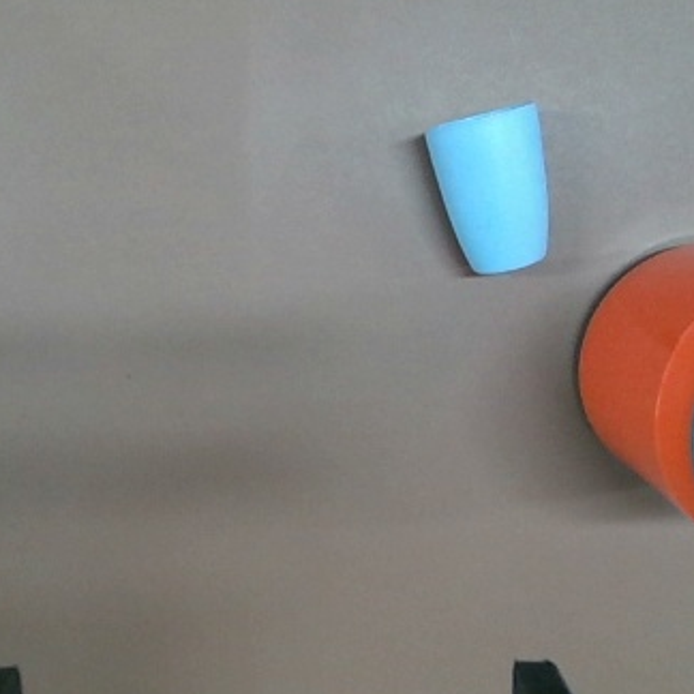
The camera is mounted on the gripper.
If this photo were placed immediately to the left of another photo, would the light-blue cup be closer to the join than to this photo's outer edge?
yes
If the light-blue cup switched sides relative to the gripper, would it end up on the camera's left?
yes
